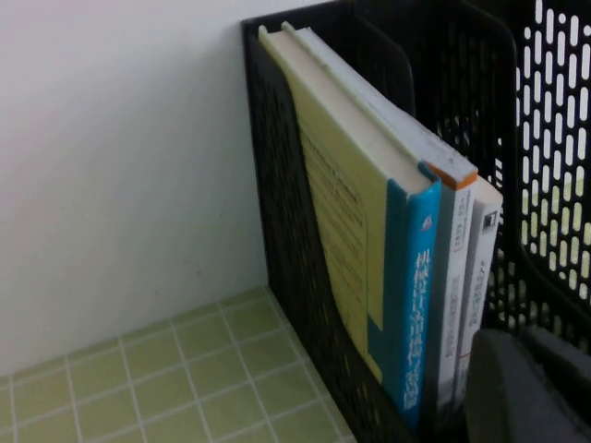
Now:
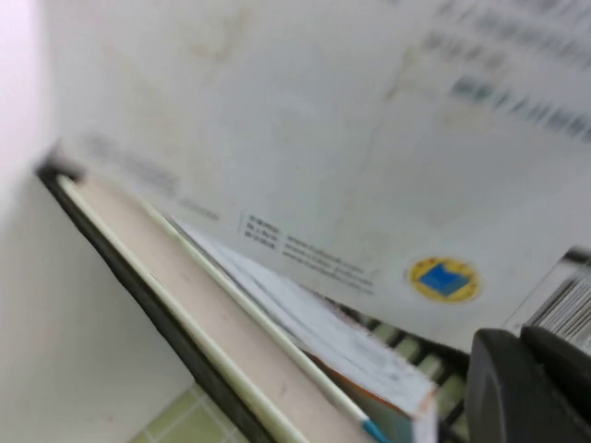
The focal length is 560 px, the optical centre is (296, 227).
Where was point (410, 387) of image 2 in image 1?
[460, 166]
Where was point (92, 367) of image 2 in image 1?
[203, 214]
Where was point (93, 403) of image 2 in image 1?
[191, 249]
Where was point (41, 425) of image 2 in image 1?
[150, 244]
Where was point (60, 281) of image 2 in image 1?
[212, 116]
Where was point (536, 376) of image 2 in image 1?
on the gripper
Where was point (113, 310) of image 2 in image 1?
[236, 168]
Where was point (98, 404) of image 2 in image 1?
[194, 253]
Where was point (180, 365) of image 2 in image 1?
[263, 257]
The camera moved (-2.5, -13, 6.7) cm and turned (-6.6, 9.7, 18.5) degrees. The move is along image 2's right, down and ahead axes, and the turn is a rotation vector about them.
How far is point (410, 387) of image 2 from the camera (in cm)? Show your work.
Match in image 1: (460, 166)
Lens distortion: small
Corrected for the turn = (460, 166) rotated by (6.6, -9.7, -18.5) degrees = (328, 70)
Disparity in y = 70 - 387 = -317 px
Pixels from centre = 70 - 227 = -157 px
Depth = (focal length * move down - pixels from centre * move ahead) / disparity = (560 * (-13) - (-157) * 6.7) / (-317) = (-7280 - (-1051.9)) / (-317) = -6228.1 / (-317) = 19.6 cm
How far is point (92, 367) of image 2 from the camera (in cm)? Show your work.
Match in image 1: (203, 214)
Lens distortion: small
Corrected for the turn = (203, 214) rotated by (6.6, -9.7, -18.5) degrees = (92, 196)
Disparity in y = 196 - 367 = -171 px
Pixels from centre = 196 - 227 = -31 px
Depth = (focal length * move down - pixels from centre * move ahead) / disparity = (560 * (-13) - (-31) * 6.7) / (-171) = (-7280 - (-207.7)) / (-171) = -7072.3 / (-171) = 41.4 cm
